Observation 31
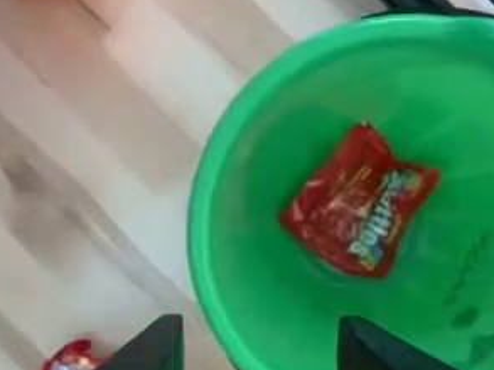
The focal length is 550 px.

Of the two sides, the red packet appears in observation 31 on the right.
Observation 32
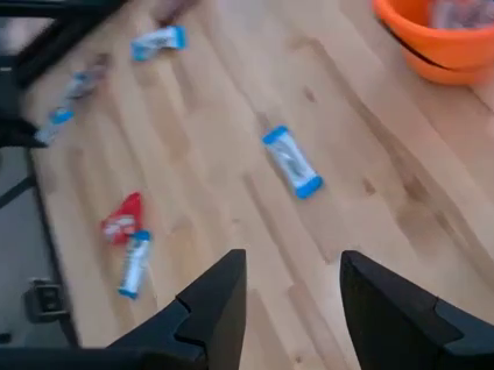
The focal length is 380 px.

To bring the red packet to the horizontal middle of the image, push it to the right.
